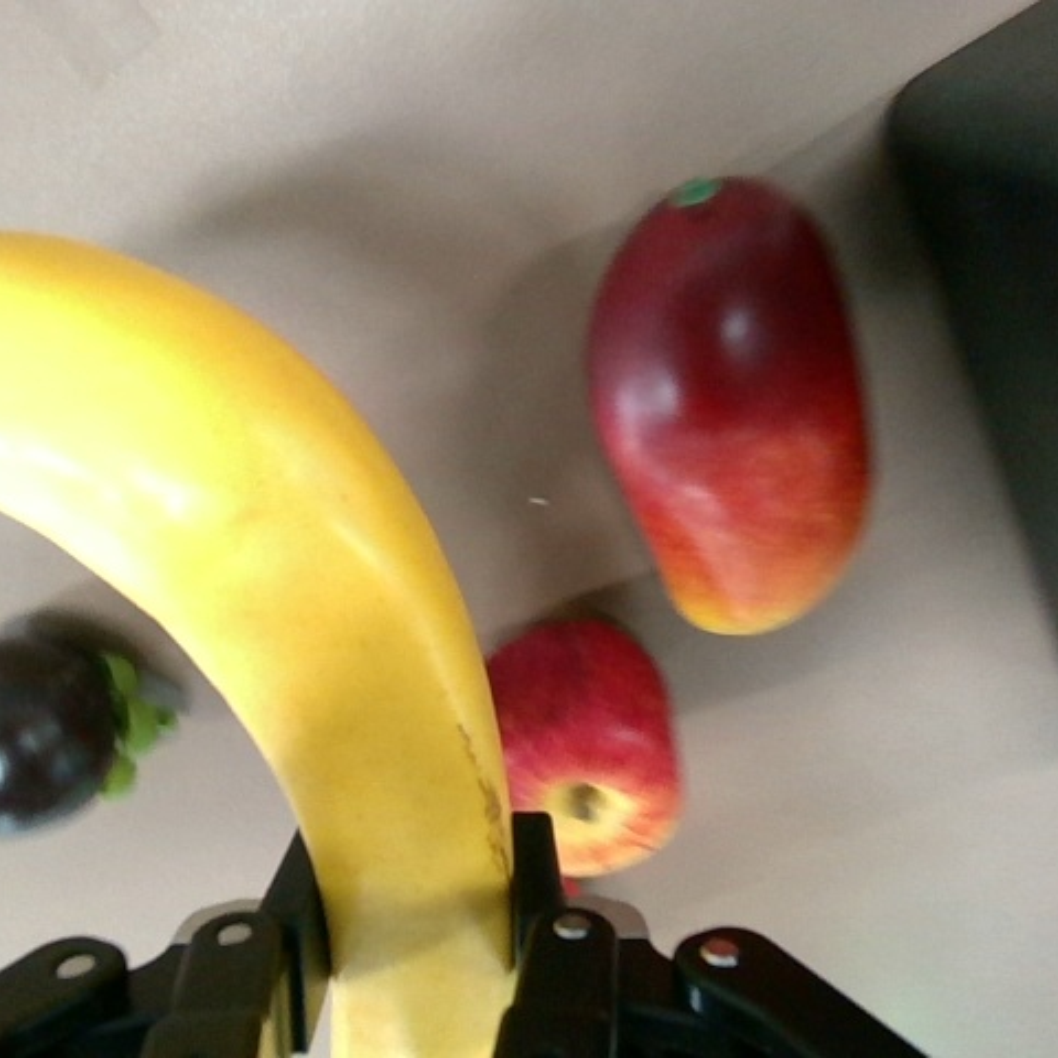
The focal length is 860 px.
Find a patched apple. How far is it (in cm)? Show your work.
Location: (578, 688)
Endpoints: (567, 620), (612, 869)
Span in the image = √((612 - 567)² + (869 - 620)²) = 253 px
Actual span ≈ 7.5 cm
Distance from the camera = focal length · actual span / span in the image = 860 · 7.5 / 253 = 25.5 cm
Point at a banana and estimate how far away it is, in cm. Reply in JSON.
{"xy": [84, 391], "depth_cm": 9.2}
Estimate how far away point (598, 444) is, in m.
0.251
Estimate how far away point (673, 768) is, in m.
0.245
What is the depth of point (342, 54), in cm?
19.6
